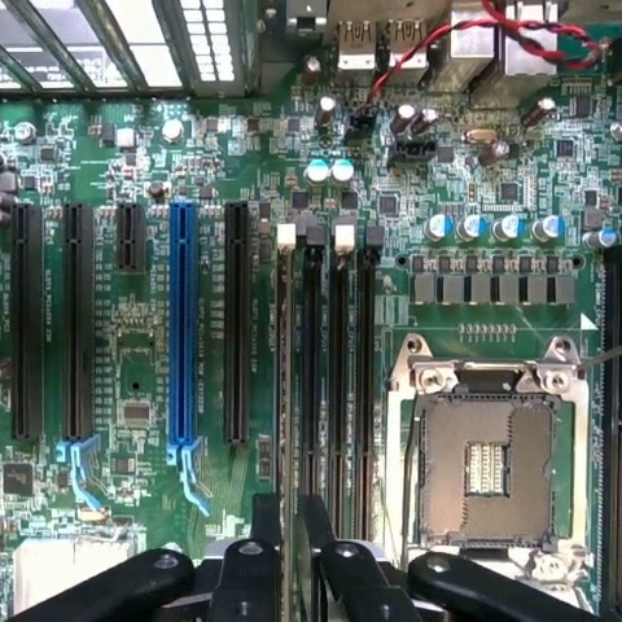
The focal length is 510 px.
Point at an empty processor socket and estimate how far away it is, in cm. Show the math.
Location: (489, 468)
Edge pixels: (486, 394), (486, 546)
Apparent span = 546 − 394 = 152 px
Actual span ≈ 5.9 cm
Depth = focal length × actual span / apparent span = 510 × 5.9 / 152 = 19.8 cm
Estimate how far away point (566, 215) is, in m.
0.194
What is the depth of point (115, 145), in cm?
20.0
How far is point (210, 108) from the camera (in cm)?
19.8
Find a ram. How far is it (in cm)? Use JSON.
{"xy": [284, 364], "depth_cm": 19.3}
